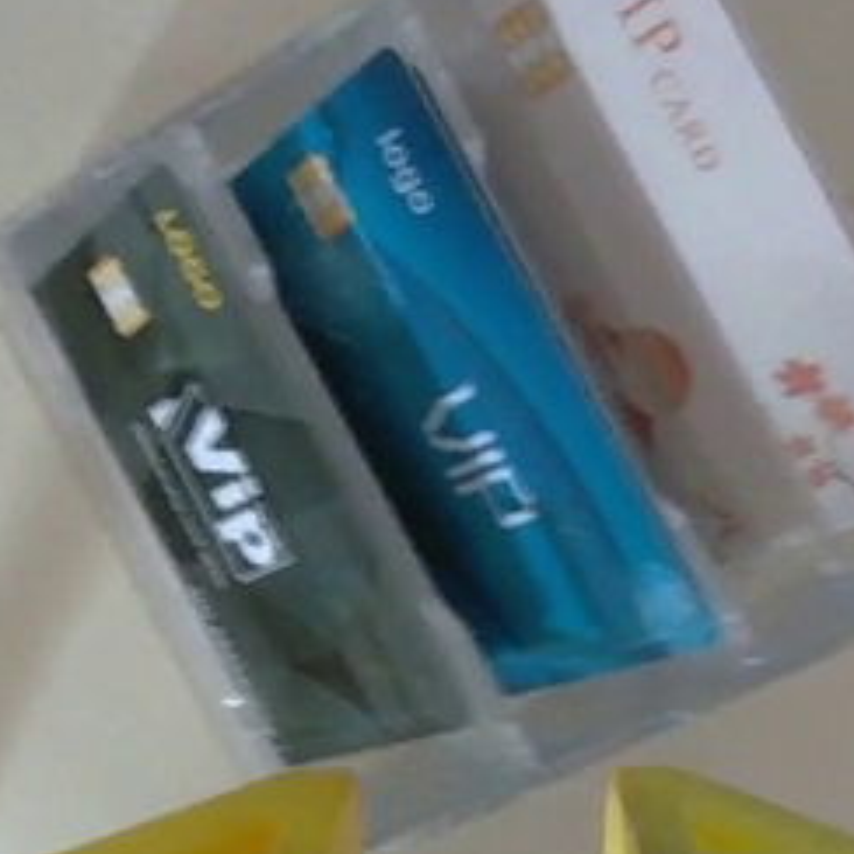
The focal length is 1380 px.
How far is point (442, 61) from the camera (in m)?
0.177
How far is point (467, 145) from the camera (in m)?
0.179
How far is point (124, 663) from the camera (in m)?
0.234
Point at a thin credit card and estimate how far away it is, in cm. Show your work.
Location: (484, 432)
Edge pixels: (310, 112), (615, 667)
Span in pixels = sqrt((615 - 310)^2 + (667 - 112)^2) = 633 px
Real span: about 8.6 cm
Distance = focal length * real span / span in pixels = 1380 * 8.6 / 633 = 18.7 cm
